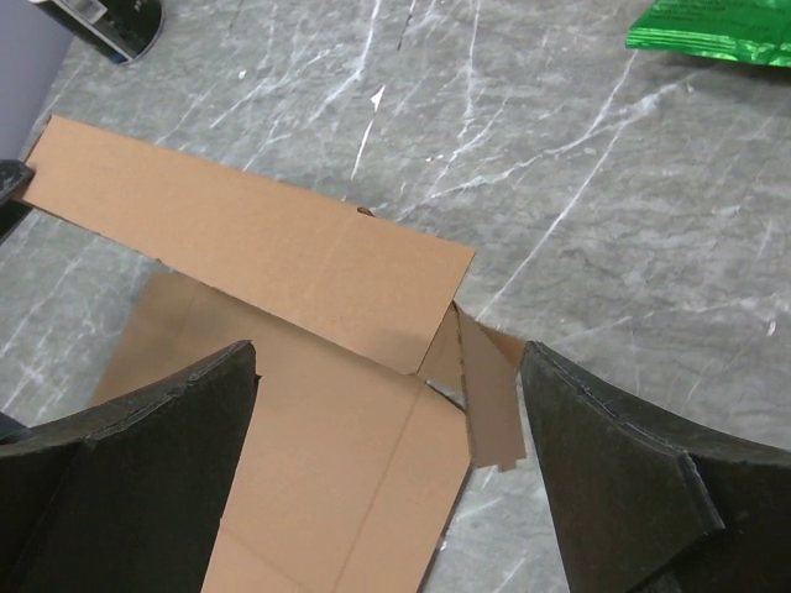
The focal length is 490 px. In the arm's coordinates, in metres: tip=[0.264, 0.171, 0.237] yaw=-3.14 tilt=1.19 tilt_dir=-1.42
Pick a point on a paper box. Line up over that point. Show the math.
Paper box: at (352, 468)
Going straight down, the gripper lands at: (511, 402)
Error right in the picture ≈ -0.124 m
Error up in the picture ≈ -0.048 m
Picture right, in the arm's axes = (cos(yaw), sin(yaw)) = (cos(-3.14), sin(-3.14)) = (-1.000, -0.002)
Picture up, in the arm's axes = (-sin(yaw), cos(yaw)) = (0.002, -1.000)
Move = error right × picture right + error up × picture up = -0.124 × (-1.000, -0.002) + (-0.048) × (0.002, -1.000) = (0.124, 0.048) m
New position = tip + move = (0.264, 0.171) + (0.124, 0.048) = (0.388, 0.219) m
Distance to move = √(0.124² + 0.048²) = 0.133 m
Lined up before moving (within 0.02 m)? 0.133 ≥ 0.02, so no
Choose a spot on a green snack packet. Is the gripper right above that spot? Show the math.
Green snack packet: at (748, 31)
Going straight down, the gripper lands at: (511, 402)
Error right in the picture ≈ 0.168 m
Error up in the picture ≈ 0.217 m
Picture right, in the arm's axes = (cos(yaw), sin(yaw)) = (cos(-3.14), sin(-3.14)) = (-1.000, -0.002)
Picture up, in the arm's axes = (-sin(yaw), cos(yaw)) = (0.002, -1.000)
Move = error right × picture right + error up × picture up = 0.168 × (-1.000, -0.002) + 0.217 × (0.002, -1.000) = (-0.168, -0.217) m
New position = tip + move = (0.264, 0.171) + (-0.168, -0.217) = (0.096, -0.046) m
Distance to move = √((-0.168)² + (-0.217)²) = 0.274 m
Lined up (within 0.02 m)? 0.274 ≥ 0.02, so no
